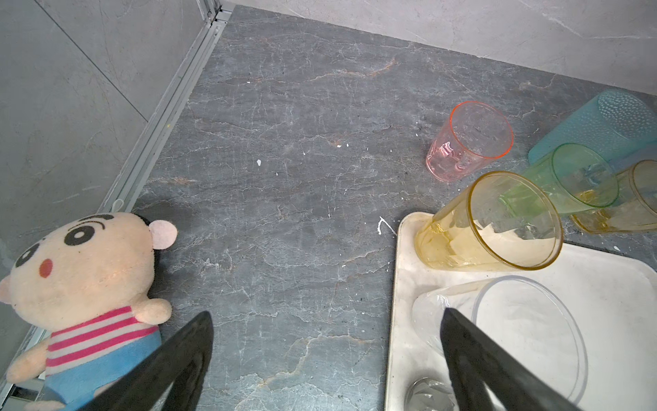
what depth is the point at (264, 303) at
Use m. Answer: 0.288 meters or so.
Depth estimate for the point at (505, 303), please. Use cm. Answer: Estimated at 17.6 centimeters.
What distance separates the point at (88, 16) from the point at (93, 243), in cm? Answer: About 28.2 centimeters apart.
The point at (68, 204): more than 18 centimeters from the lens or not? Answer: yes
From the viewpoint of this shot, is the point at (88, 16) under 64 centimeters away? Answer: yes
